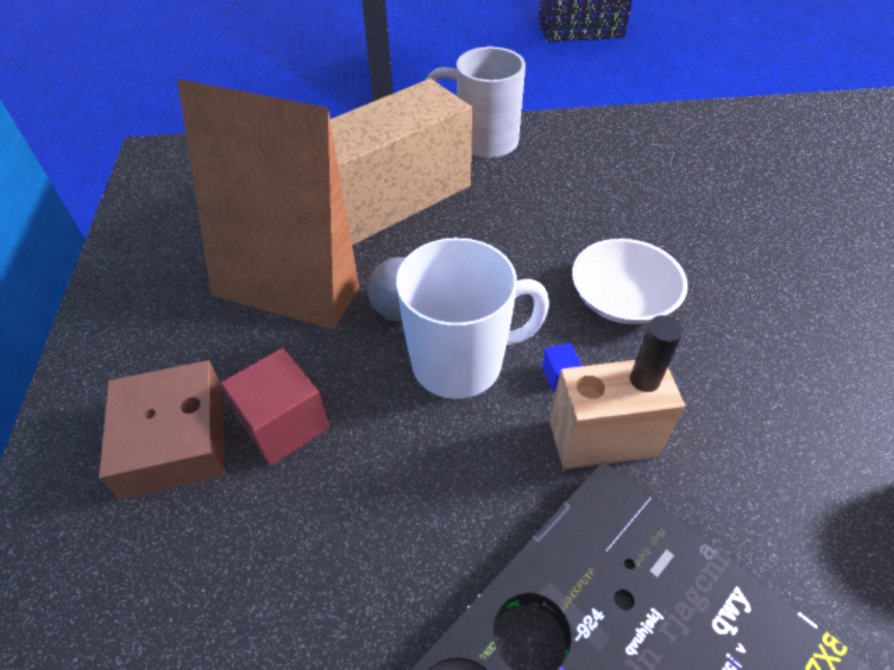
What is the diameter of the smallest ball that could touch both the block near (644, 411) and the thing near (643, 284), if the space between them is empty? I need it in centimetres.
6.4 cm
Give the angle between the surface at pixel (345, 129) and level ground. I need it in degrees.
0°
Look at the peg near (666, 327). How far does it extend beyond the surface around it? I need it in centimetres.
5.2 cm
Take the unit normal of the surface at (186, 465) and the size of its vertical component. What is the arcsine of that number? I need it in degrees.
1°
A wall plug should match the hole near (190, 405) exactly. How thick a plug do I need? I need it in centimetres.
1.4 cm
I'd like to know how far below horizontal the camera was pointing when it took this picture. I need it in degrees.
51°
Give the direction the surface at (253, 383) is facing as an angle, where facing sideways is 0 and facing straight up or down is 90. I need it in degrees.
90°
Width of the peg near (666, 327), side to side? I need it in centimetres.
2.0 cm
